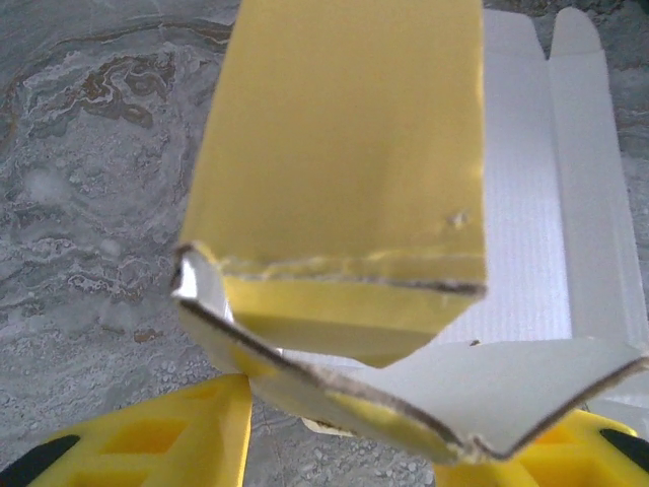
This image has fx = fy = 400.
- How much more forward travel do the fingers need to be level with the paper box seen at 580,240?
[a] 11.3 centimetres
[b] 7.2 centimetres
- a
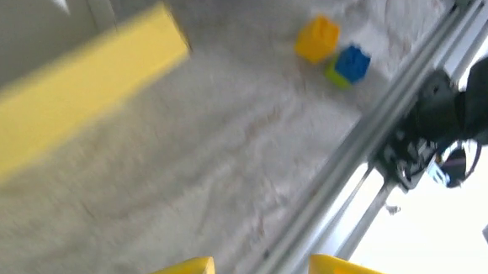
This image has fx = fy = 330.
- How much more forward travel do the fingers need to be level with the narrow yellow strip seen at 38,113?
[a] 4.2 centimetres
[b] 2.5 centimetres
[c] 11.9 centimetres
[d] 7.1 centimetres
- d
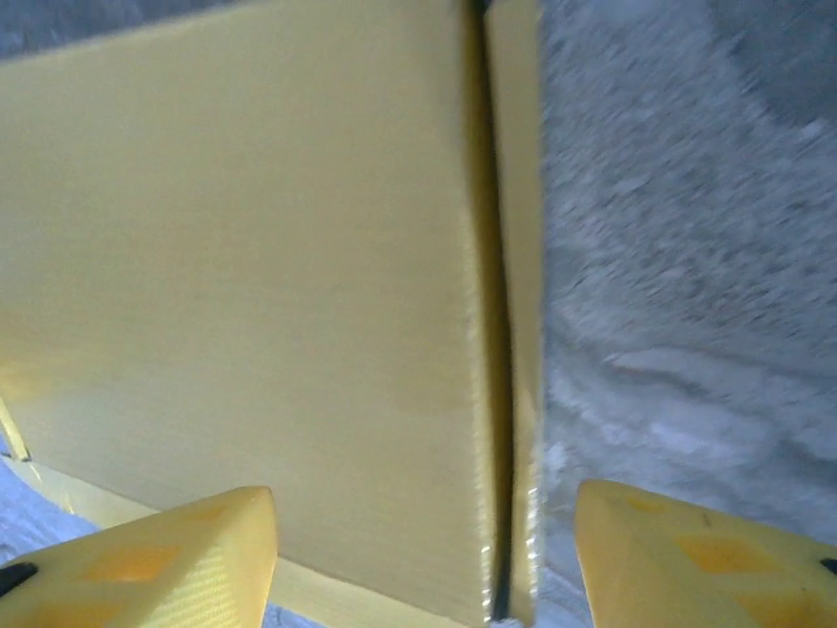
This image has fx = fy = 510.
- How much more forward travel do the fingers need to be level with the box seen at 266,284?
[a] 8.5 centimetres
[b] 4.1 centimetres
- b
